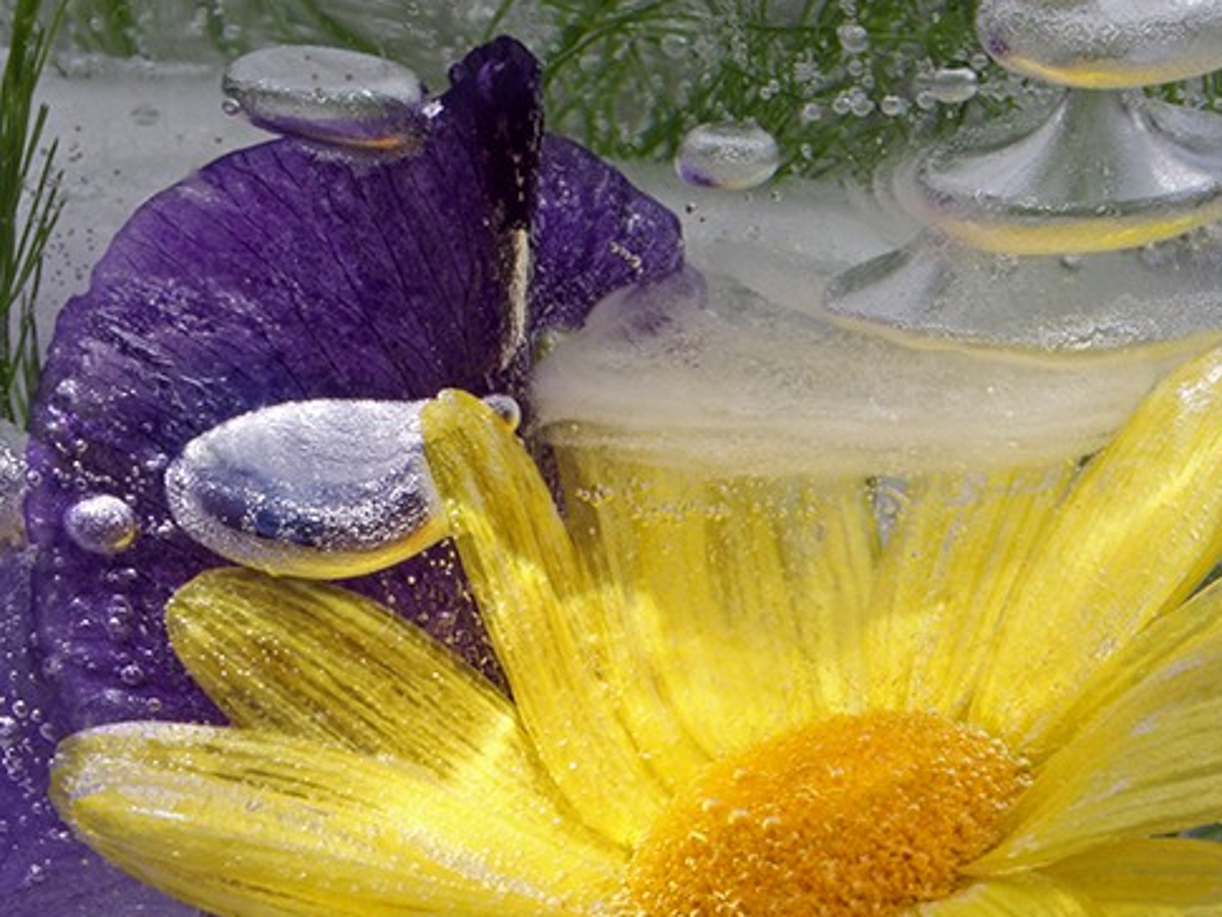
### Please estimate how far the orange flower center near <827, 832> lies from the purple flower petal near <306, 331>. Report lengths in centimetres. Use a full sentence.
The 3D distance between the orange flower center near <827, 832> and the purple flower petal near <306, 331> comes to 3.9 centimetres.

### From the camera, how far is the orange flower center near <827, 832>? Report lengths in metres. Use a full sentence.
From the lens, the orange flower center near <827, 832> is about 0.139 metres away.

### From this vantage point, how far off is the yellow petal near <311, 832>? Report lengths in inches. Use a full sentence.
From the lens, the yellow petal near <311, 832> is about 5.6 inches away.

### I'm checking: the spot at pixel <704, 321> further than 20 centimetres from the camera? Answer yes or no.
No.

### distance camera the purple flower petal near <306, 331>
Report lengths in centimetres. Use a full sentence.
From where the picture was taken, the purple flower petal near <306, 331> is about 16.0 centimetres away.

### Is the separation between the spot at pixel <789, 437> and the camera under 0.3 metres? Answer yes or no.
Yes.

